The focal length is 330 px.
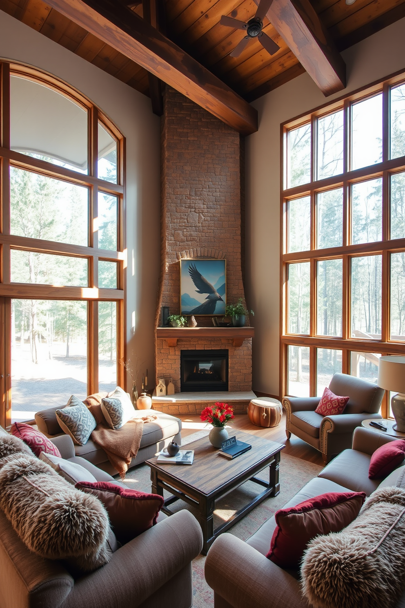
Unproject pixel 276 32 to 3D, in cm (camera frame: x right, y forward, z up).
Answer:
(115, 512, 425)

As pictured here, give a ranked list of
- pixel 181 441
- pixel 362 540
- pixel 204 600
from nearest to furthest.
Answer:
pixel 362 540 → pixel 204 600 → pixel 181 441

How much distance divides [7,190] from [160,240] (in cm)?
281

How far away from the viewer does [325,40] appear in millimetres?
4645

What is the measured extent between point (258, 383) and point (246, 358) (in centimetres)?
69

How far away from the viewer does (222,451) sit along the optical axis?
3.06 metres

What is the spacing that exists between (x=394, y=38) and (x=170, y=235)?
175 inches

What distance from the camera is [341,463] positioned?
2.82m

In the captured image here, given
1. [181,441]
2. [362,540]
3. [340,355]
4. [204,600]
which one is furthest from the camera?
[340,355]

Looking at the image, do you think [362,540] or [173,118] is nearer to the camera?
[362,540]

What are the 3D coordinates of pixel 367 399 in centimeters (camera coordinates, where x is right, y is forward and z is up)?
(196, 389, -113)

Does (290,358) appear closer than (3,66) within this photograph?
No

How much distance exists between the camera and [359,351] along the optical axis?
5125 millimetres

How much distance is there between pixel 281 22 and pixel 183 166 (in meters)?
2.70

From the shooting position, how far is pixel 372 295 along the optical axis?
5.09 meters

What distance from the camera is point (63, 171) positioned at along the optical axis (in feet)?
16.8

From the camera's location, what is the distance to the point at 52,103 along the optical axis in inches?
201

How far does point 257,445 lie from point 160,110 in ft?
20.3

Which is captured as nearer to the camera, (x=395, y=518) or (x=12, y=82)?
(x=395, y=518)

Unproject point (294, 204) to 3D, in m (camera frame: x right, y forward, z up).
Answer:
(1.72, 6.10, 1.86)

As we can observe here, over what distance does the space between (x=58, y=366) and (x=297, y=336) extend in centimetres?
404

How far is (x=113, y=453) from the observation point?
3.35m

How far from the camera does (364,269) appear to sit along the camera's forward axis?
520 cm
